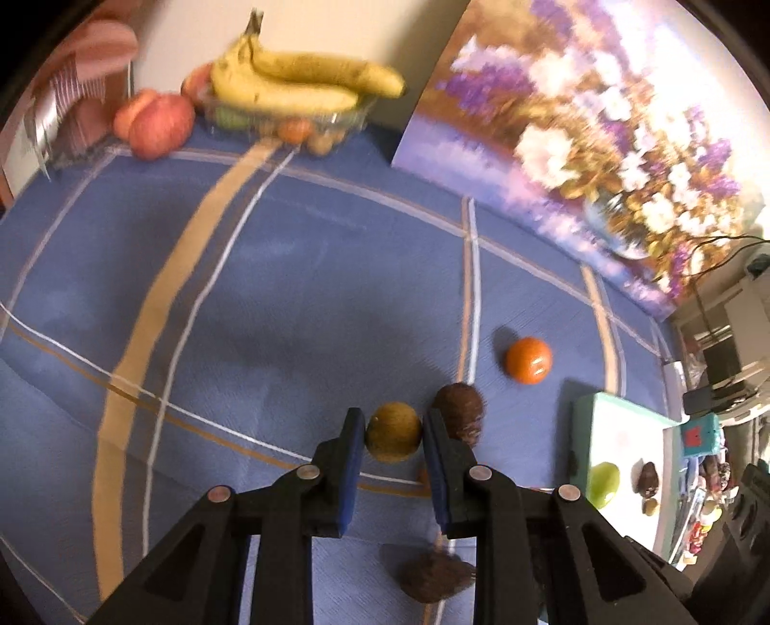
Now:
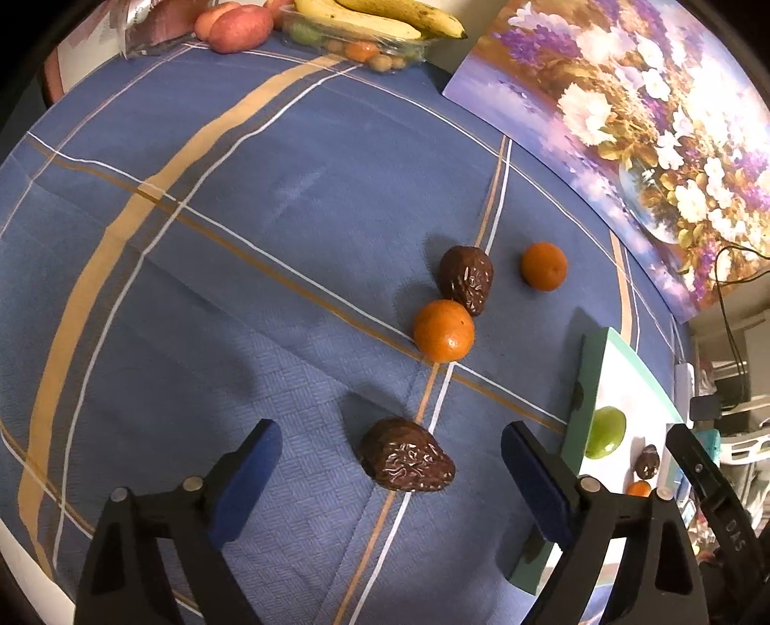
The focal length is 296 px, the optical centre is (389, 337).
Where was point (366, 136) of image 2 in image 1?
[326, 263]
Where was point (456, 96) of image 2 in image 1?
[407, 165]
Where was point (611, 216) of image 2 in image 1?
[580, 251]
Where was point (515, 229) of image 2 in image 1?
[495, 324]
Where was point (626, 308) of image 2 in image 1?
[608, 347]
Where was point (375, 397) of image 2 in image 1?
[401, 540]
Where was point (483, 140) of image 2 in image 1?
[444, 219]
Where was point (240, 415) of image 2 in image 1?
hidden
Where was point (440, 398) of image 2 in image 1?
hidden
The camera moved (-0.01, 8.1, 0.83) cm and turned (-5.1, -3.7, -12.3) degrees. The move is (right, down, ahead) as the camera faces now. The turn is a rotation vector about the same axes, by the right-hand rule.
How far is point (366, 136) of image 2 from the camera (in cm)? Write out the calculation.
In image 1: (326, 263)
Lens distortion: too large to triangulate
Depth: about 19.6 cm
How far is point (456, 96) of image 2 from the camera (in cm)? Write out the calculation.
In image 1: (407, 165)
Lens distortion: too large to triangulate
Depth: about 25.1 cm
